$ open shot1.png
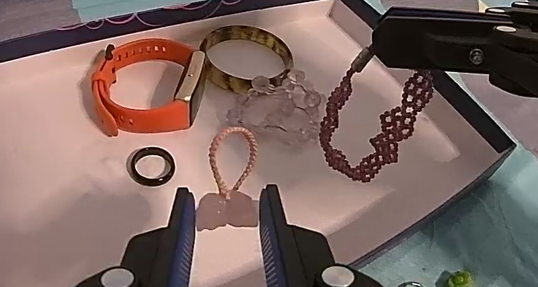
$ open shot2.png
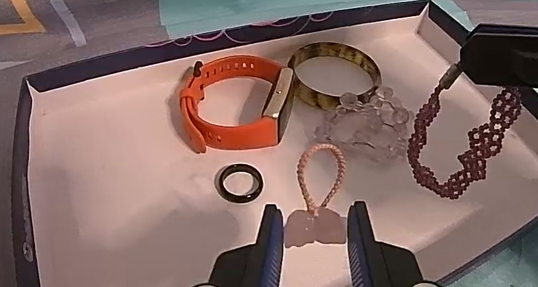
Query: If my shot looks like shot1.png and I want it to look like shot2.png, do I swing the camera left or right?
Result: left
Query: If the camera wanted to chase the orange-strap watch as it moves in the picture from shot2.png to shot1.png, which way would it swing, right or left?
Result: left
